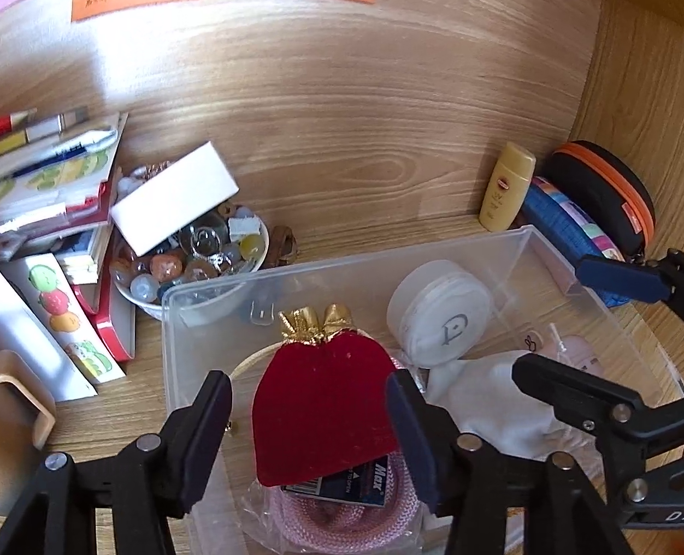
Q: Given 100 mm, is point 260,261 nearer the camera than that? Reply YES or NO.
A: NO
Q: Estimate the camera's range to point 411,260. No need to be exact.
A: 186 mm
Q: Could you work out the distance between point 519,156 and point 260,261? No need to be exact.
A: 249 mm
Q: Depth estimate for point 427,453, please. No need to be exact.
A: 73 mm
Q: How far is point 59,380 located from point 411,260? No need to be exact.
A: 212 mm
